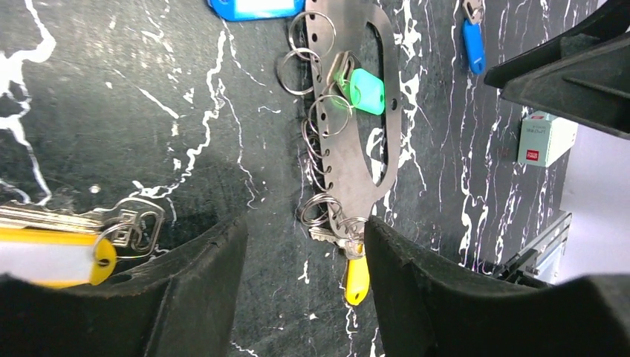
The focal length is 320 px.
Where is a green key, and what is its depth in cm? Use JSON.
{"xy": [366, 85], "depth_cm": 18.7}
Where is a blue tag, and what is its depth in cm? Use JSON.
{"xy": [473, 40], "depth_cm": 26.9}
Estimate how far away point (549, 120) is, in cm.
36.4
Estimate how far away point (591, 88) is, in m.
0.21
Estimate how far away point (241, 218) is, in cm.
13.9
